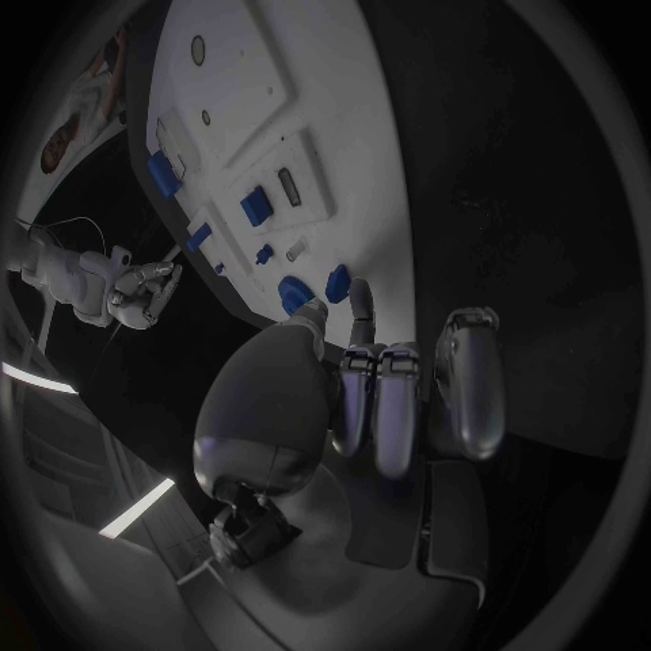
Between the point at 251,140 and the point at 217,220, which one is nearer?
the point at 251,140

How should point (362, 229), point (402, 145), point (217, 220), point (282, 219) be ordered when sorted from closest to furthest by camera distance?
point (402, 145) < point (362, 229) < point (282, 219) < point (217, 220)

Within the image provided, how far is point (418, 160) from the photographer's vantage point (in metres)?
0.077

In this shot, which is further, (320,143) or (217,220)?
(217,220)

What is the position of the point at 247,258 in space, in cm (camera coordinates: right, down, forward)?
(-12.0, -8.2, 25.3)

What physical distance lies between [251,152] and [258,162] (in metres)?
0.020

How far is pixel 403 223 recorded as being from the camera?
101mm

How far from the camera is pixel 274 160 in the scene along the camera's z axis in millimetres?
107

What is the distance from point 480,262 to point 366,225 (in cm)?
7.8

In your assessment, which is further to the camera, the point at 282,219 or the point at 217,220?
the point at 217,220

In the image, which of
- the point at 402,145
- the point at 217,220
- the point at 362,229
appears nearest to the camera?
the point at 402,145

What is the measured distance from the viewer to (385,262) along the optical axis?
0.129m

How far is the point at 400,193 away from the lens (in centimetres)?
8.9

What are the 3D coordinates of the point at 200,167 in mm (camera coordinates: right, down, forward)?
(-157, -157, 161)

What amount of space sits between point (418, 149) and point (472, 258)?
2.43 inches

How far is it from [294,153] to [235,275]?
240 millimetres

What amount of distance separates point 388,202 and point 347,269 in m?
0.066

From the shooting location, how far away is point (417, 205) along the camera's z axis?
0.095 metres

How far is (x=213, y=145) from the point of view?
0.119m

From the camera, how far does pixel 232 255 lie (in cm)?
24.3

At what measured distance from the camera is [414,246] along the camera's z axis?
0.114 m

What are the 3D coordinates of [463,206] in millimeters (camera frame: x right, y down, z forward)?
(74, -53, 78)

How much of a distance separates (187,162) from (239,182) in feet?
0.290
